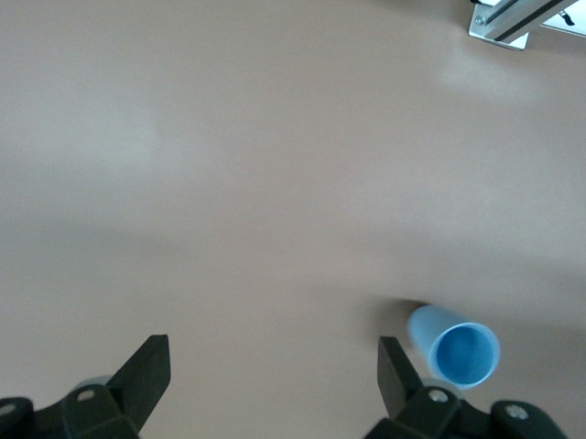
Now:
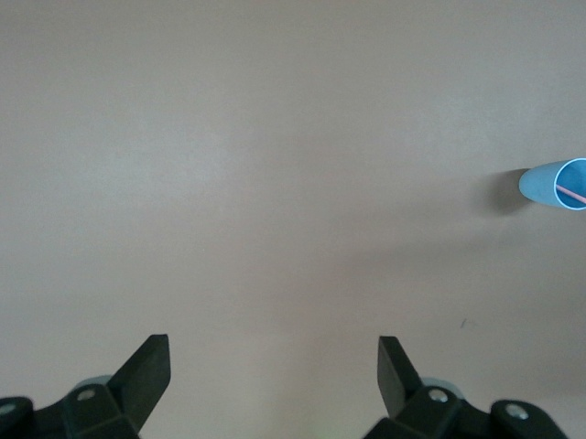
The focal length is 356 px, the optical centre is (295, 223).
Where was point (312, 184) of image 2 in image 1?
[155, 237]
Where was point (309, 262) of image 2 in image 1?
[122, 333]
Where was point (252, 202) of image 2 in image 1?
[70, 235]
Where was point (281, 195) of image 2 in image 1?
[111, 238]
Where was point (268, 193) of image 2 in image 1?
[95, 231]
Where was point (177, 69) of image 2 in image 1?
[18, 33]
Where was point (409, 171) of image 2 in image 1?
[282, 261]
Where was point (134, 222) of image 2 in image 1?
out of view
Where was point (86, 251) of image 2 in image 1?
out of view
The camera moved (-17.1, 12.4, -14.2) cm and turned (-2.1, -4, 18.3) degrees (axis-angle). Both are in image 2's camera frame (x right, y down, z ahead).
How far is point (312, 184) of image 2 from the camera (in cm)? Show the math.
Match in image 1: (155, 237)
Lens distortion: small
Without the rotation = (155, 237) rotated by (2.1, 4, -18.3) degrees = (192, 262)
Parallax in x = 192 - 312 = -120 px
Pixels from centre = 192 - 295 = -103 px
Depth = (focal length * move right - pixels from centre * move ahead) / parallax = (356 * (-17.1) - (-103) * (-14.2)) / (-120) = (-6087.6 - 1462.6) / (-120) = -7550.2 / (-120) = 62.9 cm
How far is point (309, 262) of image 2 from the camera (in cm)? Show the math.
Match in image 1: (122, 333)
Lens distortion: small
Without the rotation = (122, 333) rotated by (2.1, 4, -18.3) degrees = (192, 359)
Parallax in x = 192 - 309 = -117 px
Pixels from centre = 192 - 295 = -103 px
Depth = (focal length * move right - pixels from centre * move ahead) / parallax = (356 * (-17.1) - (-103) * (-14.2)) / (-117) = (-6087.6 - 1462.6) / (-117) = -7550.2 / (-117) = 64.5 cm
